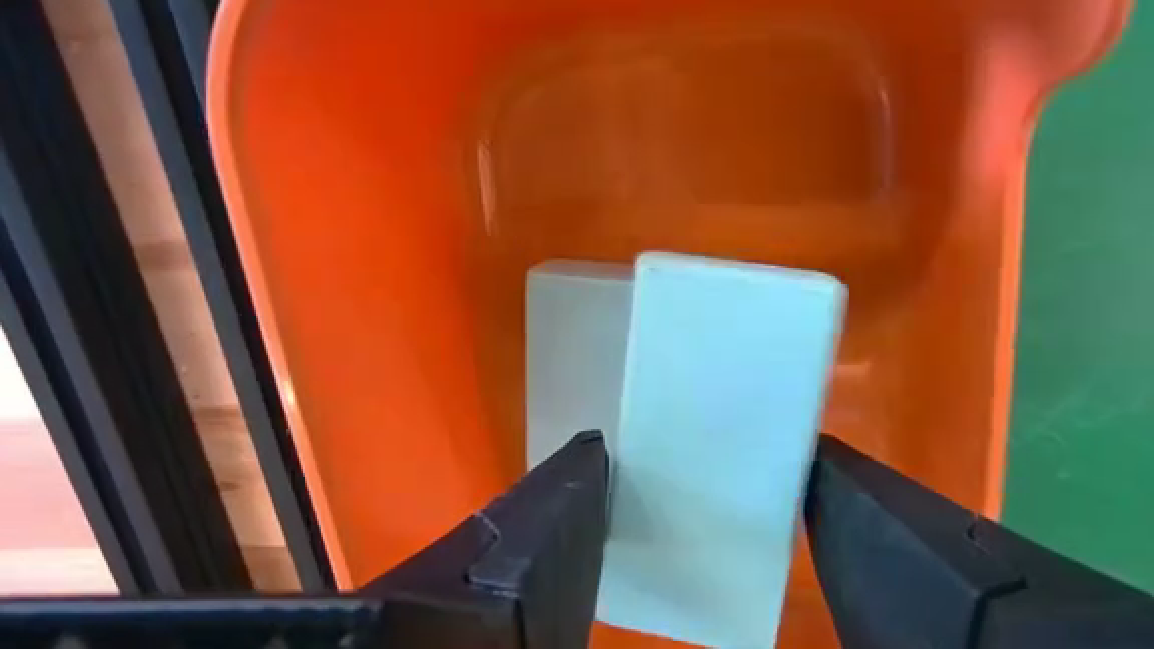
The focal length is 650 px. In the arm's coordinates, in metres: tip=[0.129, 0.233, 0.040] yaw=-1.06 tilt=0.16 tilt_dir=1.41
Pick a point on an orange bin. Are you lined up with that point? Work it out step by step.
Orange bin: at (301, 219)
Going straight down, the gripper lands at: (706, 459)
Error right in the picture ≈ -0.055 m
Error up in the picture ≈ 0.040 m
Picture right, in the arm's axes = (cos(yaw), sin(yaw)) = (cos(-1.06), sin(-1.06)) = (0.489, -0.872)
Picture up, in the arm's axes = (-sin(yaw), cos(yaw)) = (0.872, 0.489)
Move = error right × picture right + error up × picture up = -0.055 × (0.489, -0.872) + 0.040 × (0.872, 0.489) = (0.008, 0.068) m
Goal = tip + move = (0.129, 0.233) + (0.008, 0.068) = (0.137, 0.301) m
Length of the move = √(0.008² + 0.068²) = 0.068 m
Lined up (within 0.02 m)? 0.068 ≥ 0.02, so no
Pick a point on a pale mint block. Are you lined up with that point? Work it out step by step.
Pale mint block: at (724, 421)
Going straight down, the gripper lands at: (706, 459)
Error right in the picture ≈ 0.003 m
Error up in the picture ≈ 0.012 m
Picture right, in the arm's axes = (cos(yaw), sin(yaw)) = (cos(-1.06), sin(-1.06)) = (0.489, -0.872)
Picture up, in the arm's axes = (-sin(yaw), cos(yaw)) = (0.872, 0.489)
Move = error right × picture right + error up × picture up = 0.003 × (0.489, -0.872) + 0.012 × (0.872, 0.489) = (0.012, 0.003) m
Goal = tip + move = (0.129, 0.233) + (0.012, 0.003) = (0.141, 0.236) m
Length of the move = √(0.012² + 0.003²) = 0.012 m
Lined up (within 0.02 m)? 0.012 < 0.02, so yes
